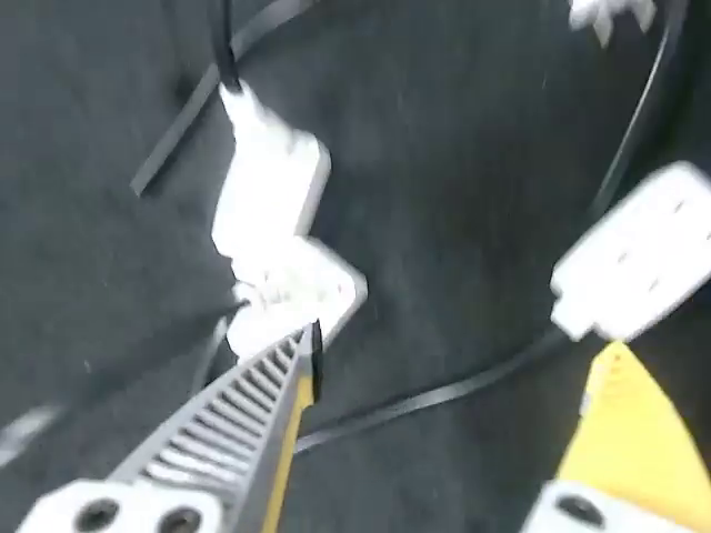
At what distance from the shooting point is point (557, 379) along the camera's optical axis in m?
0.17

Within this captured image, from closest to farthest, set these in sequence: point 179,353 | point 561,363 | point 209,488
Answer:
point 209,488 < point 561,363 < point 179,353

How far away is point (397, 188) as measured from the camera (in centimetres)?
18.9

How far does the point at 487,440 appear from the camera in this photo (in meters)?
0.18

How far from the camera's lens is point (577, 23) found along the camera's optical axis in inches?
6.70

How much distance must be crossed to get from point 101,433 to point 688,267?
0.23 m

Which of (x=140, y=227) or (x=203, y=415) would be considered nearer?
(x=203, y=415)

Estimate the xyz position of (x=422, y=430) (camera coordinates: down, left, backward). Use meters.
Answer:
(0.062, -0.029, -0.183)

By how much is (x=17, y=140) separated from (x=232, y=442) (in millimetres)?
213

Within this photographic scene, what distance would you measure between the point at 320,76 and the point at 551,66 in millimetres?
83

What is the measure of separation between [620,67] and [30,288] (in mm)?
254

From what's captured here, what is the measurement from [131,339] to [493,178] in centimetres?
16.0

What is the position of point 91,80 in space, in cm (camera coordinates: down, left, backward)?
(-7.8, 11.0, -22.2)

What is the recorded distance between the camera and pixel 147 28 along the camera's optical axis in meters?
0.21

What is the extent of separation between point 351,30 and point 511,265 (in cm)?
10.6

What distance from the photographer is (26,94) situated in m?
0.23

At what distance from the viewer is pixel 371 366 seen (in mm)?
189

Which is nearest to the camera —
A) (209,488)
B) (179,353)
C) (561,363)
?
(209,488)

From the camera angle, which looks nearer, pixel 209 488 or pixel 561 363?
pixel 209 488

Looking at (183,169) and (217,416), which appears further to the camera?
(183,169)

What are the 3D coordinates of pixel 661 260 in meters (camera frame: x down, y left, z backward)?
(0.000, -0.089, -0.143)

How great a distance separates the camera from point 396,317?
0.615 ft

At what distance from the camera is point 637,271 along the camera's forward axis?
0.474 ft
